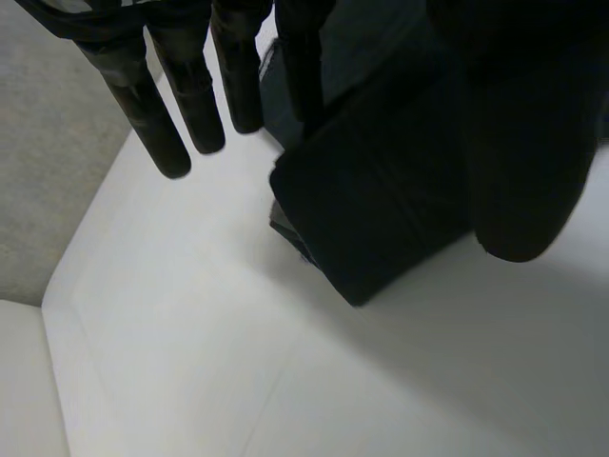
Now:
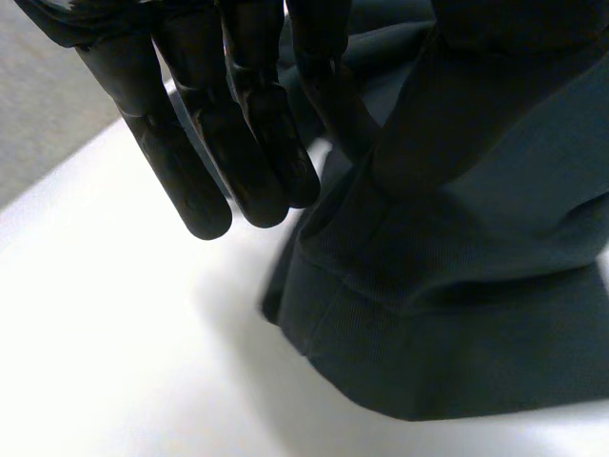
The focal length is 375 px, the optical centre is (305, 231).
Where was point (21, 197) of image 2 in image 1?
[127, 140]
